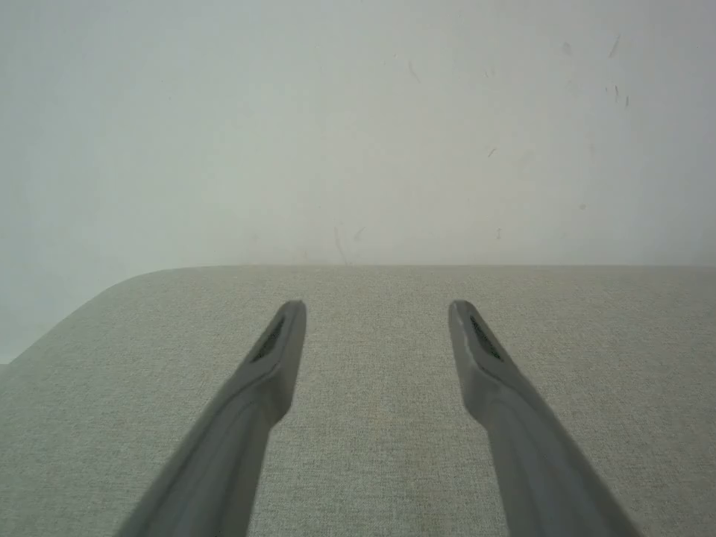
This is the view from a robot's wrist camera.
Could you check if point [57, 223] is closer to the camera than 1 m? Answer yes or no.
Yes.

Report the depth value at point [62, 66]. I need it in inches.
Approximately 21.0 in.

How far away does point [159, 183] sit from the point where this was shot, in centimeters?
Approximately 60.6 cm.

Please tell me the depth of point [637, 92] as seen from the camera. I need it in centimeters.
Approximately 46.7 cm.

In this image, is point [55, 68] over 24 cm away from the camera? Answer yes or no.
Yes.

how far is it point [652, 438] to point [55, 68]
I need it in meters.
Approximately 0.793 m.

